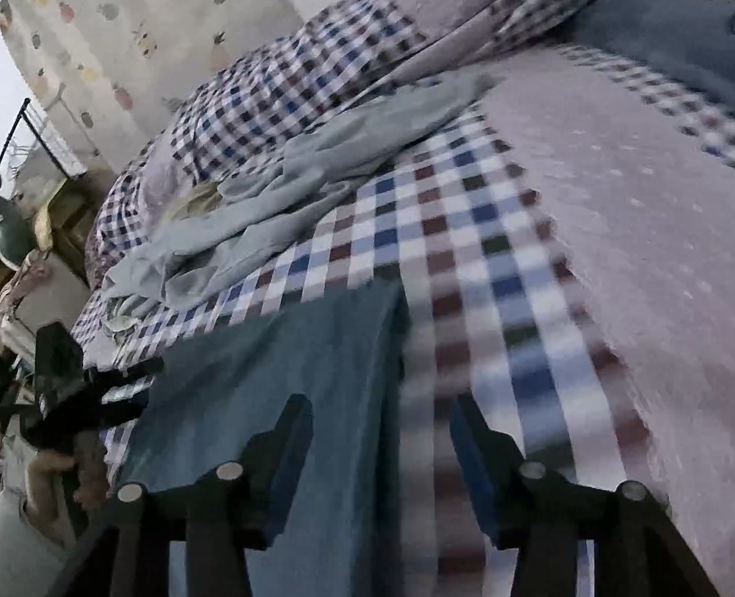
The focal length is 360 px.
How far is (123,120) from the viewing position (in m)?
1.123

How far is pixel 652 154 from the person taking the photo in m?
0.260

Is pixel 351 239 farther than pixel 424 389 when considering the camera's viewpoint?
Yes

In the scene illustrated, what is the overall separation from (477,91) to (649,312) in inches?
18.36

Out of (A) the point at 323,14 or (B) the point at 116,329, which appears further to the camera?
(A) the point at 323,14

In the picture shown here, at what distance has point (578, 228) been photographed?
25.4 centimetres

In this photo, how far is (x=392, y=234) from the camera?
352 millimetres

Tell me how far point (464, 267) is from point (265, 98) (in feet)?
2.182

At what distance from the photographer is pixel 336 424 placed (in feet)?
0.681

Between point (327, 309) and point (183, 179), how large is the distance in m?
0.761

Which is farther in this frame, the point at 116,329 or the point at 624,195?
the point at 116,329

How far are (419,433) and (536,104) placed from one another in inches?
18.14

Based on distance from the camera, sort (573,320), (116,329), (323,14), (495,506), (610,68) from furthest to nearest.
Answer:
1. (323,14)
2. (116,329)
3. (610,68)
4. (573,320)
5. (495,506)

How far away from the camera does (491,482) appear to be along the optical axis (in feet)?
0.233

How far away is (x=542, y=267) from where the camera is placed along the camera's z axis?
0.248m

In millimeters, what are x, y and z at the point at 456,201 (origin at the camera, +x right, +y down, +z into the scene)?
(90, -99, 344)

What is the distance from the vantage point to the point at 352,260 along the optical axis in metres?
0.354

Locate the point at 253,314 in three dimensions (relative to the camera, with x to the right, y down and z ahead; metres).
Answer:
(-0.122, 0.016, 0.369)

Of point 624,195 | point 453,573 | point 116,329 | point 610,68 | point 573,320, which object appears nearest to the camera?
point 453,573

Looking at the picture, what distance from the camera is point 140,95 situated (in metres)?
1.059

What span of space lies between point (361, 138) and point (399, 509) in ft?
1.443

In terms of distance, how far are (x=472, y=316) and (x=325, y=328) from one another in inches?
4.33

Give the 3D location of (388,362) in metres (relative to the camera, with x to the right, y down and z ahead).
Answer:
(0.014, 0.042, 0.232)
